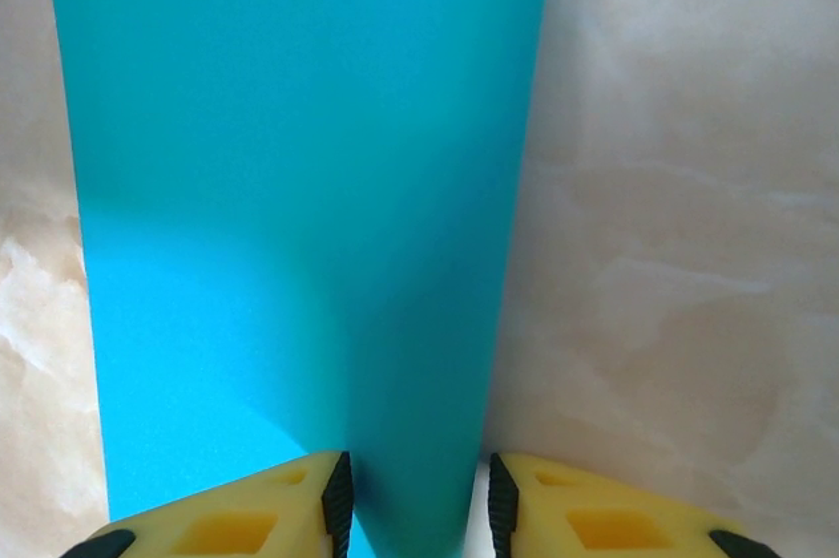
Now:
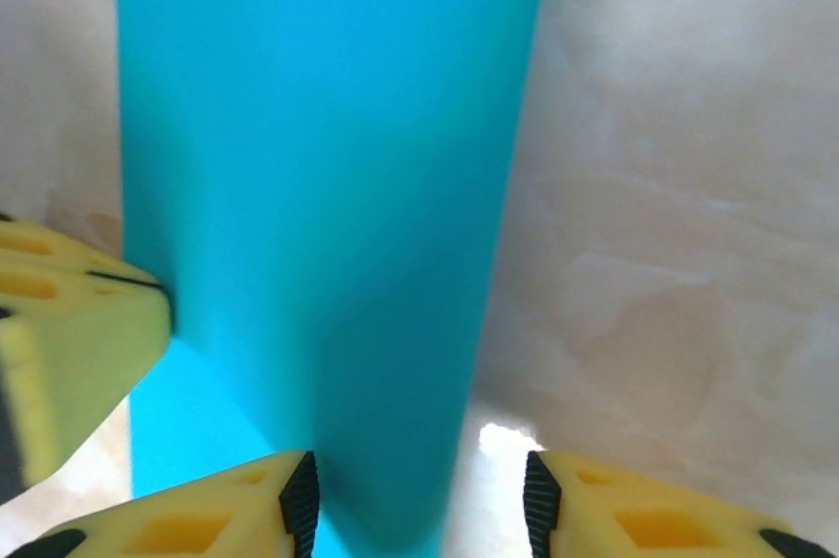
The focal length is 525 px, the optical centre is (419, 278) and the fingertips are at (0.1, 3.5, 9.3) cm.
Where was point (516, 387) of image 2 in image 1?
[541, 408]
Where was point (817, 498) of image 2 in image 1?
out of view
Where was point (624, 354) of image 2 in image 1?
[666, 374]
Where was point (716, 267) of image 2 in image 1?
[778, 274]
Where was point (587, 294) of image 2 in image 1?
[621, 304]
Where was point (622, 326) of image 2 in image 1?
[664, 342]
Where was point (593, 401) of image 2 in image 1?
[631, 428]
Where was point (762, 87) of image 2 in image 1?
out of view
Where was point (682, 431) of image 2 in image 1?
[737, 465]
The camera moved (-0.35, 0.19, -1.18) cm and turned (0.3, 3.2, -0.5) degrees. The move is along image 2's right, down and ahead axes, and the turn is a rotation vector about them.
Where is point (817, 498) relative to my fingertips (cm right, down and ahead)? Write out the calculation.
Match in image 1: out of view, so can't triangulate
Depth ≈ 8.9 cm
Right of the camera = (x - centre x) × depth / focal length = (817 - 419) × 8.9 / 525 = 6.7 cm
Down from the camera = (y - centre y) × depth / focal length = (498 - 278) × 8.9 / 525 = 3.7 cm
Offset = (right, down, depth) - fingertips = (6.7, 3.7, 8.9) - (0.1, 3.5, 9.3) = (6.6, 0.2, -0.4) cm
Would closing now pinch that exact spot? no
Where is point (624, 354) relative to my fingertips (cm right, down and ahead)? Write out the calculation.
Match in image 1: (666, 374)
Lens distortion: small
With the camera's turn undone = (666, 374) rotated by (-0.3, -3.2, 0.5) degrees = (630, 376)
Disparity in y = 376 - 354 = 22 px
Pixels from centre = 376 - 278 = 98 px
Depth = (focal length × move down - pixels from centre × move ahead) / disparity = (525 × 0.19 - 98 × (-1.18)) / 22 = (99.75 - (-115.64)) / 22 = 215.39 / 22 = 9.8 cm
Right of the camera = (x - centre x) × depth / focal length = (624 - 419) × 9.8 / 525 = 3.8 cm
Down from the camera = (y - centre y) × depth / focal length = (354 - 278) × 9.8 / 525 = 1.4 cm
Offset = (right, down, depth) - fingertips = (3.8, 1.4, 9.8) - (0.1, 3.5, 9.3) = (3.7, -2.1, 0.5) cm
Would closing now pinch that exact spot? maybe
